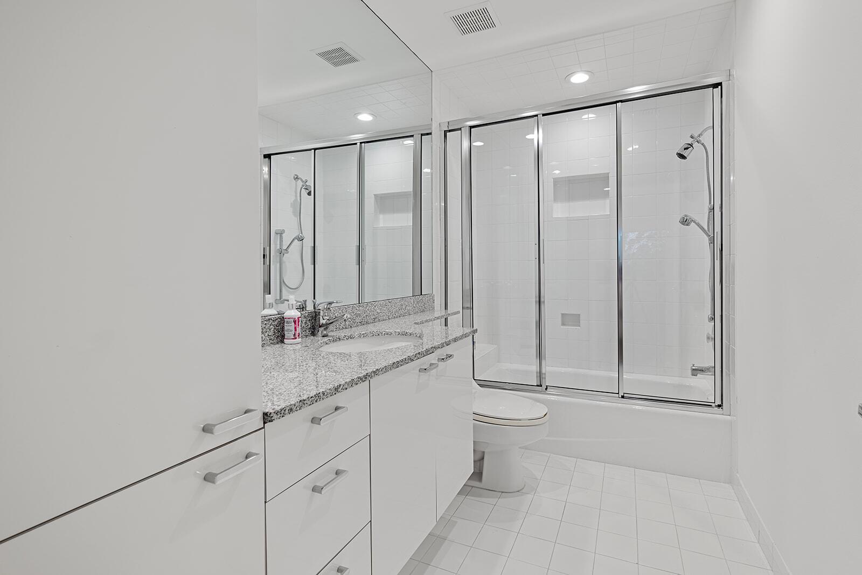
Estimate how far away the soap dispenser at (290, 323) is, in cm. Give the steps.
Edges: (291, 296), (292, 344)
Physical span ~ 18.7 cm
Apparent span = sqrt((292 - 291)**2 + (344 - 296)**2) = 48 px
Focal length ~ 360 px
Distance from the camera = focal length * physical span / apparent span = 360 * 18.7 / 48 = 140.2 cm
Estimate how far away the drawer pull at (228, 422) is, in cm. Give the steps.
Edges: (202, 432), (258, 411)
Physical span ~ 10.5 cm
Apparent span = sqrt((258 - 202)**2 + (432 - 411)**2) = 60 px
Distance from the camera = focal length * physical span / apparent span = 360 * 10.5 / 60 = 63.0 cm
